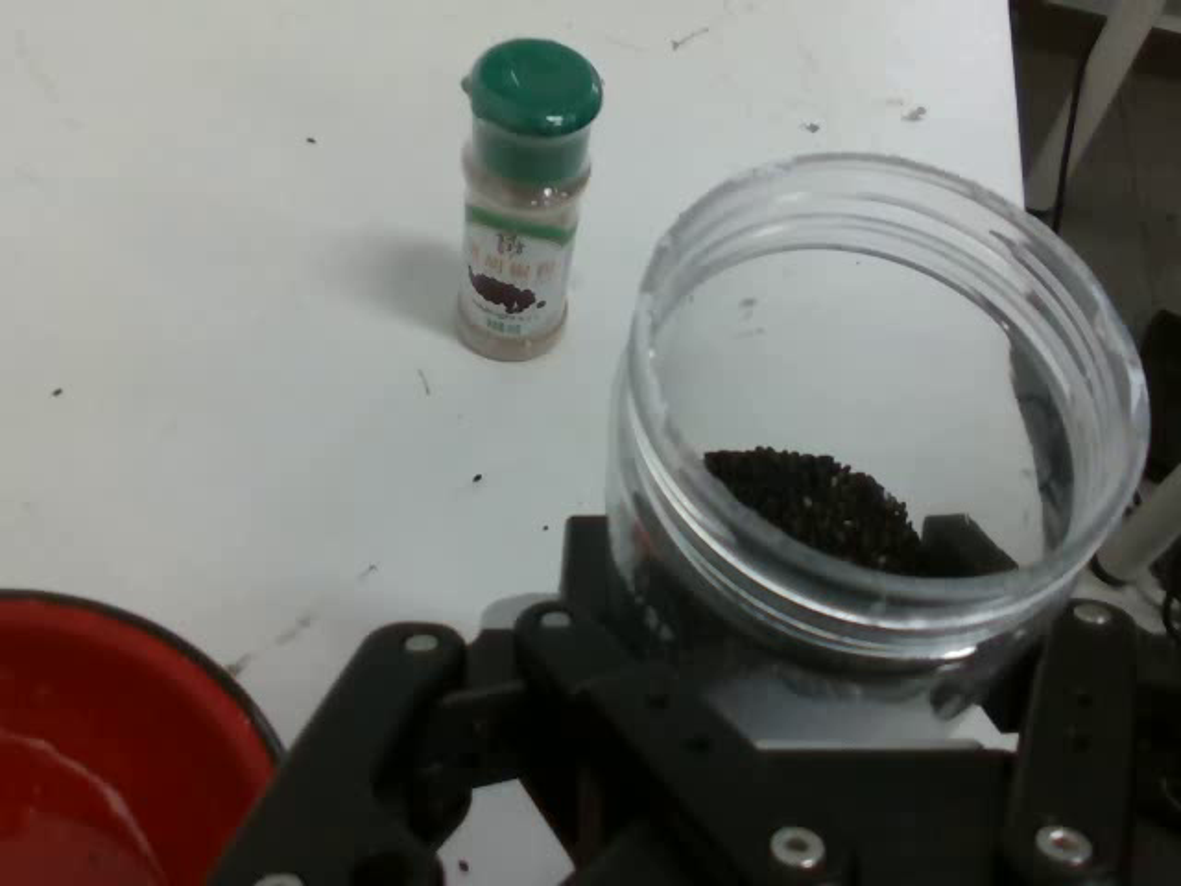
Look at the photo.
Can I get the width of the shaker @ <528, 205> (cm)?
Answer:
Roughly 3.4 cm
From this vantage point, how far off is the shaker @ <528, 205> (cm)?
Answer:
Roughly 32.1 cm
